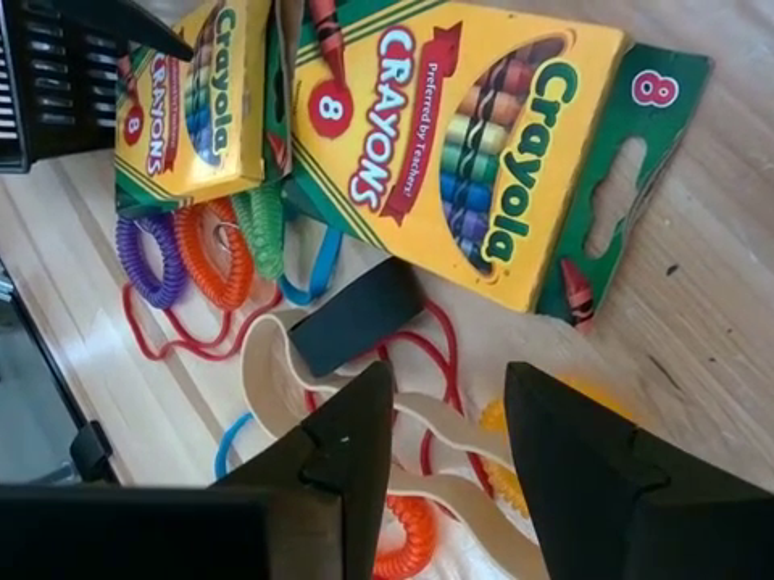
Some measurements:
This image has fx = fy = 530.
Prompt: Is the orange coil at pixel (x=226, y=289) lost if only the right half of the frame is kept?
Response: yes

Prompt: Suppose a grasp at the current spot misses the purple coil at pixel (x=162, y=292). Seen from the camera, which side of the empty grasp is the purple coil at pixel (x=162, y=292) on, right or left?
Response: left

